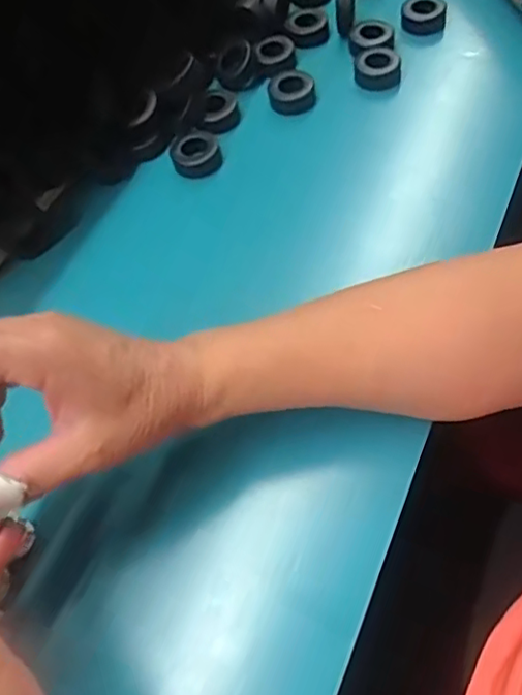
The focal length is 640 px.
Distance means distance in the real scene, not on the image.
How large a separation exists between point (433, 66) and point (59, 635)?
501 millimetres

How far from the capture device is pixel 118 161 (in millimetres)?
516

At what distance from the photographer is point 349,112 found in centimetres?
52.7

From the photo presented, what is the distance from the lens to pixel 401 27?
57.2 cm

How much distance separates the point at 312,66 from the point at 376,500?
379 millimetres

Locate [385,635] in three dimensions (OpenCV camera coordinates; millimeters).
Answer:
(107, 248, 531)

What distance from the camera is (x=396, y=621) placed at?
532mm

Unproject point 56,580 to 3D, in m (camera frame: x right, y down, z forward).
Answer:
(-0.112, 0.129, 0.359)

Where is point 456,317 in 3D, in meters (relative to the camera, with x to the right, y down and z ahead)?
(0.098, -0.015, 0.312)

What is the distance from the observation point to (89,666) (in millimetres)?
346

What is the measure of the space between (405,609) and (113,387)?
0.37 metres

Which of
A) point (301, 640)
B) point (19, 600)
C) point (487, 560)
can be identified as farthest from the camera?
point (487, 560)

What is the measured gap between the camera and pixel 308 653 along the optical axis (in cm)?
31.1

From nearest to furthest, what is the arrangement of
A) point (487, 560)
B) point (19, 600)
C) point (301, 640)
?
1. point (301, 640)
2. point (19, 600)
3. point (487, 560)

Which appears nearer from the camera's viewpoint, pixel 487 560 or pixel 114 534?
pixel 114 534

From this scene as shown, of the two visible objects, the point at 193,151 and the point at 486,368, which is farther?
the point at 193,151

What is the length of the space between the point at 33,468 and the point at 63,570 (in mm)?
104

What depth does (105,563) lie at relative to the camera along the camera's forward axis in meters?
0.37

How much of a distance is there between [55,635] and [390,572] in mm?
295

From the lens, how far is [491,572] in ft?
1.68

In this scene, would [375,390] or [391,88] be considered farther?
[391,88]

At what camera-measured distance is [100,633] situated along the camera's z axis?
35.5cm
